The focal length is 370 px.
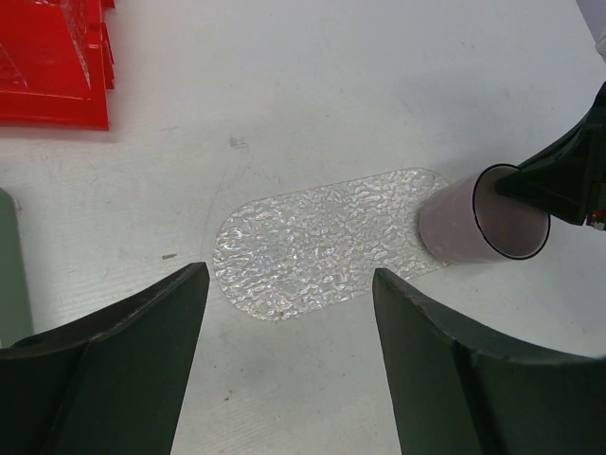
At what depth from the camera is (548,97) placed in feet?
1.73

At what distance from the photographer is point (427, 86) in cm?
46.3

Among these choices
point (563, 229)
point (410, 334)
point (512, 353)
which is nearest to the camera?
point (512, 353)

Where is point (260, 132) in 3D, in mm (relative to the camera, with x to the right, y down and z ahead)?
(-41, -102, 381)

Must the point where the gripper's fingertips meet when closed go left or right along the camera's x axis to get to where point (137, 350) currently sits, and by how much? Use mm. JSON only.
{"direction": "left", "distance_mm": 34}

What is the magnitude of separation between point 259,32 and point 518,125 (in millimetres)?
356

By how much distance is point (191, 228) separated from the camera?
1.108 feet

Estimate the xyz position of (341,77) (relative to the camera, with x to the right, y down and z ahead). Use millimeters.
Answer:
(46, -177, 427)

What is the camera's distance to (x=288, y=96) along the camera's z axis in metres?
0.40

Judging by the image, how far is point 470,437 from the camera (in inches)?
2.64

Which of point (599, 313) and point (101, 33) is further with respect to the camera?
point (599, 313)

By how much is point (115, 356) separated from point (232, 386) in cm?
26.2

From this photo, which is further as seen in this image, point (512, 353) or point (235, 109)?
point (235, 109)

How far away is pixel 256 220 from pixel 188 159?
0.09 meters

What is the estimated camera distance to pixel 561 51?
561 millimetres

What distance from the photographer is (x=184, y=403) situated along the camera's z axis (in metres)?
0.30

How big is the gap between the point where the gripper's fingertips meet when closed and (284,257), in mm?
208

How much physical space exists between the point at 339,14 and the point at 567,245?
0.41 metres

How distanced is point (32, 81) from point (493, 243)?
437mm

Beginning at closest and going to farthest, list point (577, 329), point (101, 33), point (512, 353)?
point (512, 353), point (101, 33), point (577, 329)

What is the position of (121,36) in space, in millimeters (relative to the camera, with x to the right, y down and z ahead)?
(-176, -191, 361)

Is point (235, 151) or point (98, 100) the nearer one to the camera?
point (98, 100)

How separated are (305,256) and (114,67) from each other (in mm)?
256

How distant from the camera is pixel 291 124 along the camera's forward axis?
393 millimetres

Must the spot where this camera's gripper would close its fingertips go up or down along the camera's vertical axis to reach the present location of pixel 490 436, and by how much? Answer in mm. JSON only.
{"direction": "down", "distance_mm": 17}

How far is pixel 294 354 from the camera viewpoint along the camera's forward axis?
0.34 m

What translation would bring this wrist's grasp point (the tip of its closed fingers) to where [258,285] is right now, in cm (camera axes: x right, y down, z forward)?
(-3.4, 3.3, 19.4)
